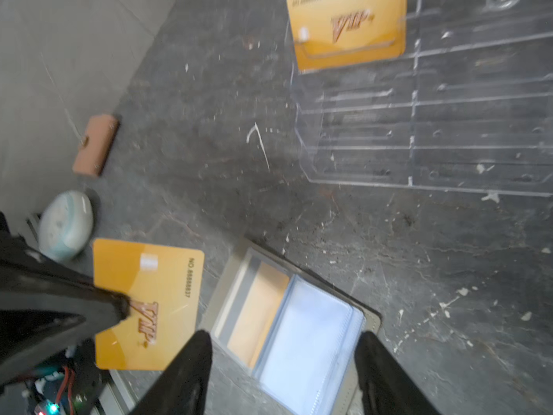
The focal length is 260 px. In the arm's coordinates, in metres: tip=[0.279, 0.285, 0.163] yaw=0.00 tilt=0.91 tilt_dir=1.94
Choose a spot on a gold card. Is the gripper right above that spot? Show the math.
Gold card: at (157, 274)
Spot straight below the gripper: (364, 319)
Gap right in the picture ≈ -0.082 m
Gap up in the picture ≈ 0.025 m
Picture right, in the arm's axes = (cos(yaw), sin(yaw)) = (cos(0.00), sin(0.00)) = (1.000, 0.000)
Picture up, in the arm's axes = (-sin(yaw), cos(yaw)) = (0.000, 1.000)
Move = gap right × picture right + gap up × picture up = -0.082 × (1.000, 0.000) + 0.025 × (0.000, 1.000) = (-0.082, 0.025) m
Goal = tip + move = (0.279, 0.285) + (-0.082, 0.025) = (0.197, 0.310) m
Length of the move = √((-0.082)² + 0.025²) = 0.086 m
Lined up (within 0.02 m)? 0.086 ≥ 0.02, so no
